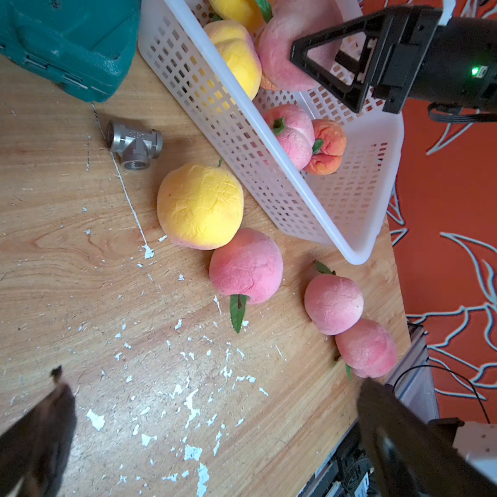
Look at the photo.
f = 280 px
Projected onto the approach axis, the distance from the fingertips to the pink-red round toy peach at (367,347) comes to 222 millimetres.
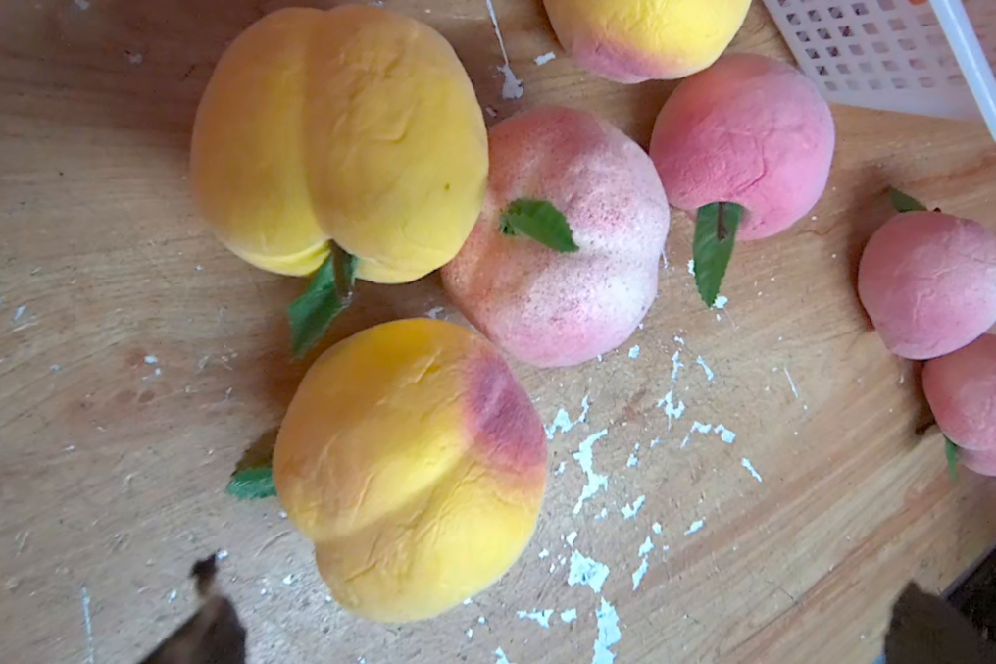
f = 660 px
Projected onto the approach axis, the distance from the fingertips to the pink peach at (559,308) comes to 108 millimetres.
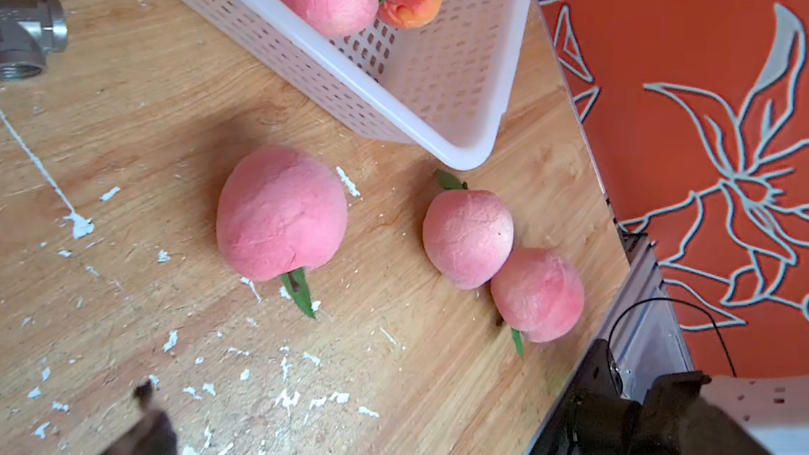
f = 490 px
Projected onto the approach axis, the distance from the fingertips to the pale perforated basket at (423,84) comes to 315 millimetres.
